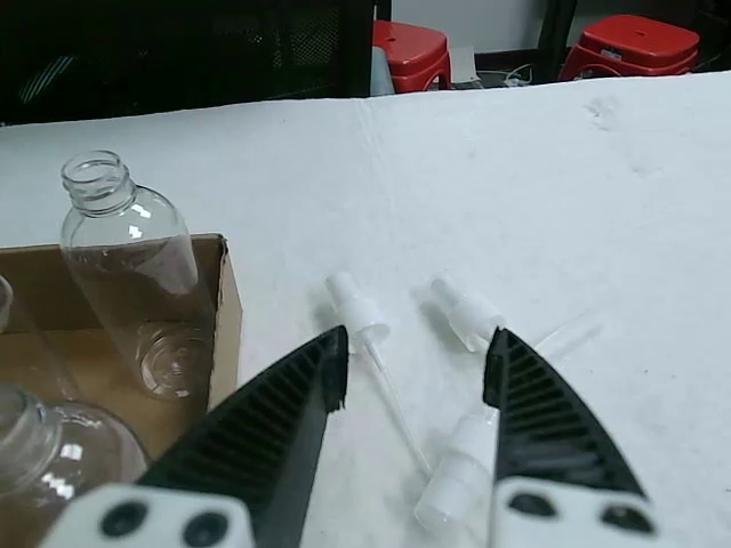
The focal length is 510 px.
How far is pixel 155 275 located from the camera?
7.60 inches

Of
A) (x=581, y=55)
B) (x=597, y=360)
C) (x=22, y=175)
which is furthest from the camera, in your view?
(x=581, y=55)

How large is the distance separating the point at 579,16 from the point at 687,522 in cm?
198.2

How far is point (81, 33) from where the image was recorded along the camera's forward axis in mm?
526

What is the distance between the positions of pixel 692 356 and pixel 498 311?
9.9 centimetres

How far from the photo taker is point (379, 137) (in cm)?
41.6

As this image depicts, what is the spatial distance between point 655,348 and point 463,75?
1852 millimetres

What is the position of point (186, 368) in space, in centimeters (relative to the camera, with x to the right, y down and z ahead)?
(-8.5, 4.2, 23.3)

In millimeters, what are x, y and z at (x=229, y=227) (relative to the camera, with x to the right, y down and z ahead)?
(-93, -30, 329)

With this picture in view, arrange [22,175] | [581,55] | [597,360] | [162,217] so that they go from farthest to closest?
[581,55] > [22,175] > [597,360] > [162,217]

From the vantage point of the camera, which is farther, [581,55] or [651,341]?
[581,55]

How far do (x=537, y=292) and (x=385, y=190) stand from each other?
130 mm

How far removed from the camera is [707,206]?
0.360 m

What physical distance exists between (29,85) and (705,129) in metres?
0.663

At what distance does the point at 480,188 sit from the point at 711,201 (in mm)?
162

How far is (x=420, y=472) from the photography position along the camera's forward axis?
21.5 cm

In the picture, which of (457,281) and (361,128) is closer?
(457,281)

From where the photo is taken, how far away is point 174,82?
588 mm

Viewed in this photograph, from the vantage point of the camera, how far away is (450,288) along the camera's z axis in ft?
0.920

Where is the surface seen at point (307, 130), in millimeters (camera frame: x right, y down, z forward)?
(-54, -117, 421)

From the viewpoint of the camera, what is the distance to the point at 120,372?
24.8 cm

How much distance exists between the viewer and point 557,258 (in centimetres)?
31.5
